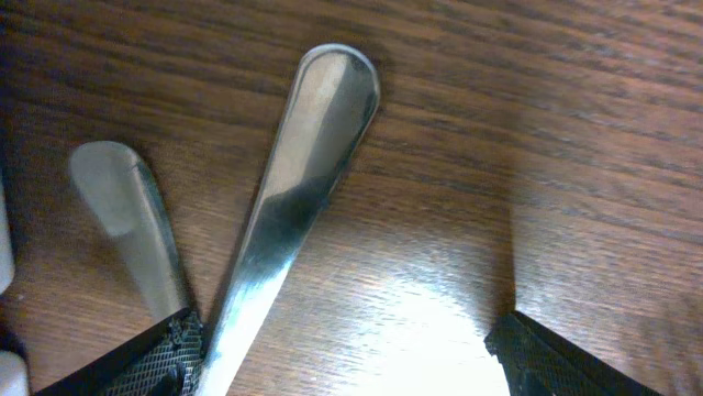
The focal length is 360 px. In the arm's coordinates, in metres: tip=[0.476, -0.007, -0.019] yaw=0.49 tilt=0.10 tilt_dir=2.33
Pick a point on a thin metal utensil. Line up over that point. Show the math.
Thin metal utensil: pixel (335, 92)
Going straight down, the gripper lands at: (347, 321)
Gap right in the picture: about -0.003 m
Gap up in the picture: about 0.060 m
Picture right, in the arm's axes = (cos(yaw), sin(yaw)) = (cos(0.49), sin(0.49)) = (0.882, 0.471)
Picture up, in the arm's axes = (-sin(yaw), cos(yaw)) = (-0.471, 0.882)
Move = gap right * picture right + gap up * picture up = -0.003 * (0.882, 0.471) + 0.060 * (-0.471, 0.882) = (-0.031, 0.052) m
New position = tip + move = (0.476, -0.007) + (-0.031, 0.052) = (0.445, 0.045) m
Distance to move = sqrt((-0.031)^2 + 0.052^2) = 0.061 m
Lined up to begin with (within 0.02 m)? 0.061 >= 0.02, so no
